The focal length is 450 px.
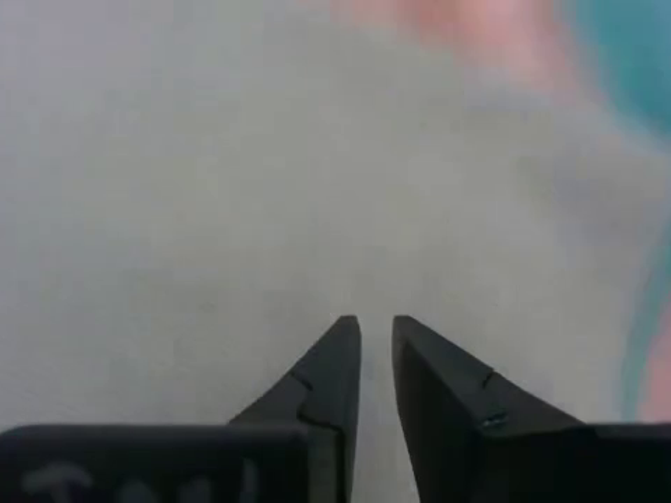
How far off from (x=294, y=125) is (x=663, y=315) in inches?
5.21

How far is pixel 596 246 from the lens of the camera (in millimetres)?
148

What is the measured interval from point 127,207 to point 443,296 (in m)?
0.093

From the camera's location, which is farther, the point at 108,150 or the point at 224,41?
the point at 224,41

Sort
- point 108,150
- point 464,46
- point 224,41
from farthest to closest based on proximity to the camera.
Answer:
1. point 464,46
2. point 224,41
3. point 108,150

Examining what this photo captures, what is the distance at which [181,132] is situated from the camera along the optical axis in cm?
13.5

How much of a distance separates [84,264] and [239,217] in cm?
4.2

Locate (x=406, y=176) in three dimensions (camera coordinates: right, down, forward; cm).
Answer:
(2.3, -2.4, 14.7)

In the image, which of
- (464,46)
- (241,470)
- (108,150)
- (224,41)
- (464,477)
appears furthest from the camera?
(464,46)

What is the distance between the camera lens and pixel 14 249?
115 mm

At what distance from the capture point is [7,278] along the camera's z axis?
112 mm

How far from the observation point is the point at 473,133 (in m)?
0.159

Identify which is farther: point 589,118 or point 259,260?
point 589,118

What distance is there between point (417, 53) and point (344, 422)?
14.4cm

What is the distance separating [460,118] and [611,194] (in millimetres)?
61

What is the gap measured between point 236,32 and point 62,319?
10.5cm

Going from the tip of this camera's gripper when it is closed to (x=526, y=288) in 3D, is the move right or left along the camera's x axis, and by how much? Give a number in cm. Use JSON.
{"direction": "right", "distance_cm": 4.8}

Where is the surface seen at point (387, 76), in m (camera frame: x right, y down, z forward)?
(0.018, -0.061, 0.159)

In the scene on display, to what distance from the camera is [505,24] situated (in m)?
0.180

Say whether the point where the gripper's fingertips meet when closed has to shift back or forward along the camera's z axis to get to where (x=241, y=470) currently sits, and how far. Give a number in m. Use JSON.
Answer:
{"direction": "back", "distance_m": 0.074}

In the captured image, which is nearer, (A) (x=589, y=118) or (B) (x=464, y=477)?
(B) (x=464, y=477)

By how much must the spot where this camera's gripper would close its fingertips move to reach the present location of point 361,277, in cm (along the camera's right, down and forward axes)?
(-0.2, -1.1, 2.3)

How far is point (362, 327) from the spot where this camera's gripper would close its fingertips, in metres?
0.019

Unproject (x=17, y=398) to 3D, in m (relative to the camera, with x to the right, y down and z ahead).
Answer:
(-0.075, 0.035, 0.104)

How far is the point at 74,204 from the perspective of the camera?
122 mm

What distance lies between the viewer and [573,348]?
13.3cm

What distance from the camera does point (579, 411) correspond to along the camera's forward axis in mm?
128
